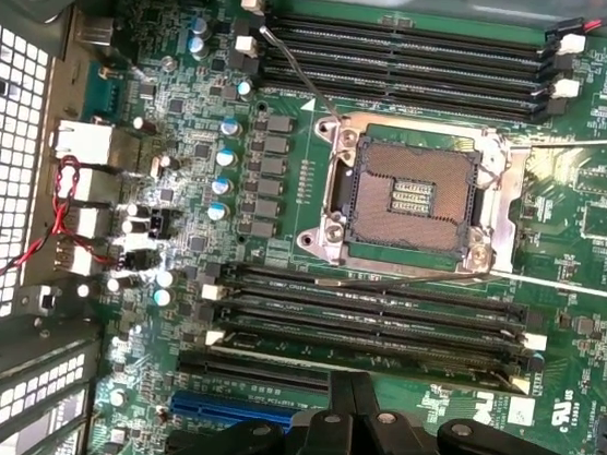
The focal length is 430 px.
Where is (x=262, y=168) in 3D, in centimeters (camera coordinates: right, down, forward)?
(-2.0, -2.8, 20.8)

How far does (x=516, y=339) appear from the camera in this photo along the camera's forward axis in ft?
0.632

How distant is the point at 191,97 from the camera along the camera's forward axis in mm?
218

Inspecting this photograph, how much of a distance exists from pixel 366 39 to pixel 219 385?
0.610ft

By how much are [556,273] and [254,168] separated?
0.156 m

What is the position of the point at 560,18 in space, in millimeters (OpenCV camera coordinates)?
(120, -98, 194)

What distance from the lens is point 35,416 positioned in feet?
0.581

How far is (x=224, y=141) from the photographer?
0.709ft

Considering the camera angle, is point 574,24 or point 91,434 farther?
point 91,434

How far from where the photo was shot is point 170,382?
0.217m

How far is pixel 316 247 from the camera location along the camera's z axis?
0.211m

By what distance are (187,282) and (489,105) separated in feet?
0.563

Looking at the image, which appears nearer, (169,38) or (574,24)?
(574,24)

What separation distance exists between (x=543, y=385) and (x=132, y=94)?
0.820 feet

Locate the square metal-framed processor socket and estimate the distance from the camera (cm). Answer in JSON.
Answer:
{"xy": [412, 192], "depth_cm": 20.8}

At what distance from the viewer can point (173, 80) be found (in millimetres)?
219

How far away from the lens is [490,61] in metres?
0.203
